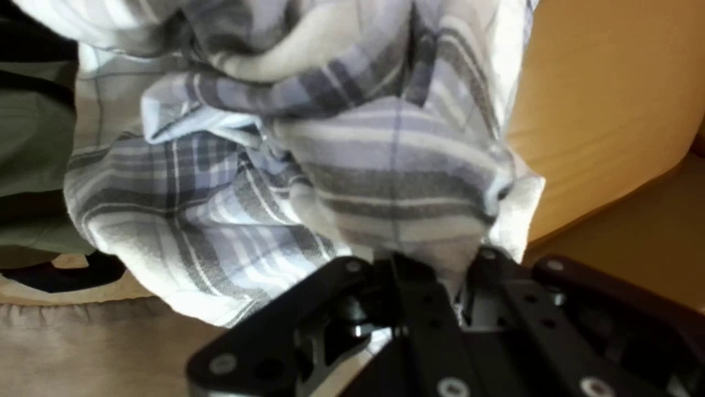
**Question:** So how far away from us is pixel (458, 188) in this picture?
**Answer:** 0.138 meters.

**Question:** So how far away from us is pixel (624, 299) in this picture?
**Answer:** 0.105 meters.

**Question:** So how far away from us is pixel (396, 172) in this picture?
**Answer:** 0.139 meters.

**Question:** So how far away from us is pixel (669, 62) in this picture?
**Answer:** 0.640 meters.

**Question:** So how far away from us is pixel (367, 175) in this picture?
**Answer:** 0.141 meters.

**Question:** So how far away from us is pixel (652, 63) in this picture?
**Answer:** 0.627 meters.

